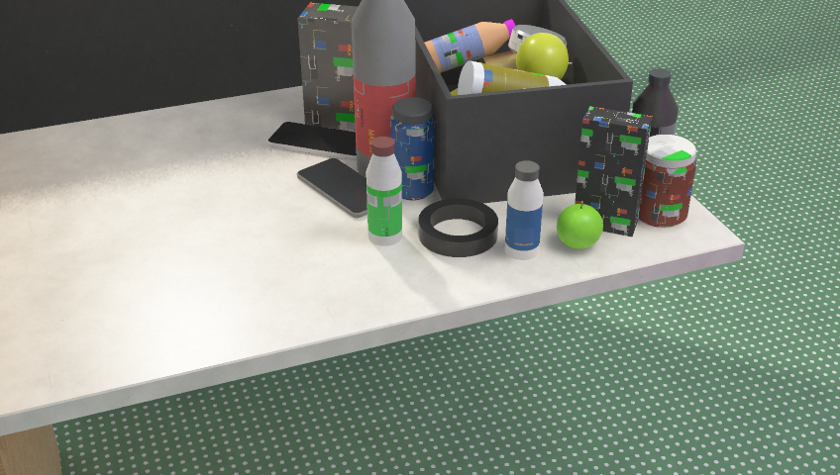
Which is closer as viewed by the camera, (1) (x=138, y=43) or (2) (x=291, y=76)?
(1) (x=138, y=43)

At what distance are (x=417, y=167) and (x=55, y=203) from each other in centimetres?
51.6

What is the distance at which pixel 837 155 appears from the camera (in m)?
3.00

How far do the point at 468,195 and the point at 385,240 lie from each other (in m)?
0.15

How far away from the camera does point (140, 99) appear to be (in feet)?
6.35

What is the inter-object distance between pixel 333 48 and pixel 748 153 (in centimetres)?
175.4

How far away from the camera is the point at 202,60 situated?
1937 mm

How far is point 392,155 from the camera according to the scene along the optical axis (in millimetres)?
1367

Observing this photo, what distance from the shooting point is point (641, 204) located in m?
1.45

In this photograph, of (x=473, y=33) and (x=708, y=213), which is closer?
(x=708, y=213)

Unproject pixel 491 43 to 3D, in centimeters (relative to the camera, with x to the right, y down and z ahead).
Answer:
(11.2, -30.5, 167.1)

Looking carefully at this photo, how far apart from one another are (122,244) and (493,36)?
0.66 m

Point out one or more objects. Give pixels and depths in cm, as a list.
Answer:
- bottle [384,194]: 137.9 cm

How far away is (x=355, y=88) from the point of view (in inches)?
59.26

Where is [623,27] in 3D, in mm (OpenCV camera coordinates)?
(716, -740, 3754)

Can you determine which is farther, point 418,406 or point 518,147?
point 418,406

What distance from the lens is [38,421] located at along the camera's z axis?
1179 mm

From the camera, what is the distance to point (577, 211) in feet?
4.57
